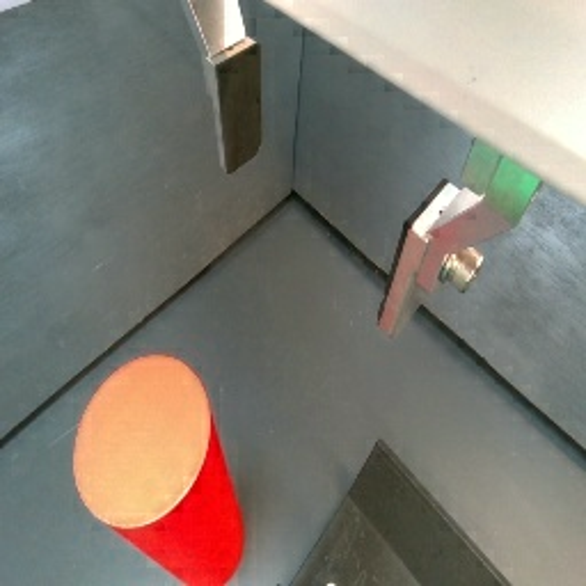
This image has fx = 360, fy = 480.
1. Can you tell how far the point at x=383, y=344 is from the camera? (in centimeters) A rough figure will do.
It's roughly 32cm from the lens.
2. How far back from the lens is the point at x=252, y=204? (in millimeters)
Approximately 384mm.
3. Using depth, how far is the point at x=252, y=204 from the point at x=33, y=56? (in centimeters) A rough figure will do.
About 21cm.
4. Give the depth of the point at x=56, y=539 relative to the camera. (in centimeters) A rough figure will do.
It's roughly 25cm from the lens.
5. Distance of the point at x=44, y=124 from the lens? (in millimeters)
282mm or so.
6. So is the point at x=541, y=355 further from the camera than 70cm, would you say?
nope
